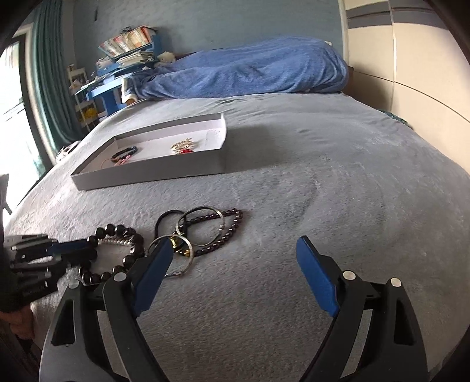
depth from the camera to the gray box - 0.228 m
